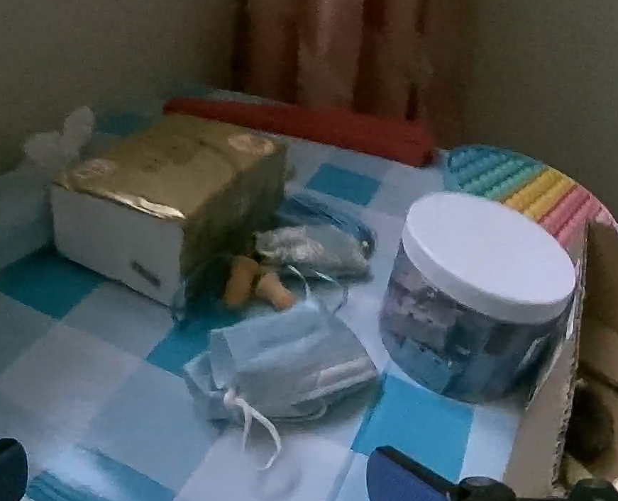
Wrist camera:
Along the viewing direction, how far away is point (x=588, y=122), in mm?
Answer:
~1074 millimeters
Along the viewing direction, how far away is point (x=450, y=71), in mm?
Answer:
~1046 millimeters
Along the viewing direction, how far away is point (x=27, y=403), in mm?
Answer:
~214 millimeters
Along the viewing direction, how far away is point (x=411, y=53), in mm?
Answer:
~711 millimeters
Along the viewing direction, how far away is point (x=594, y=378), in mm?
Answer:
~293 millimeters
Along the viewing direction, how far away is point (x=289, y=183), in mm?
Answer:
~438 millimeters
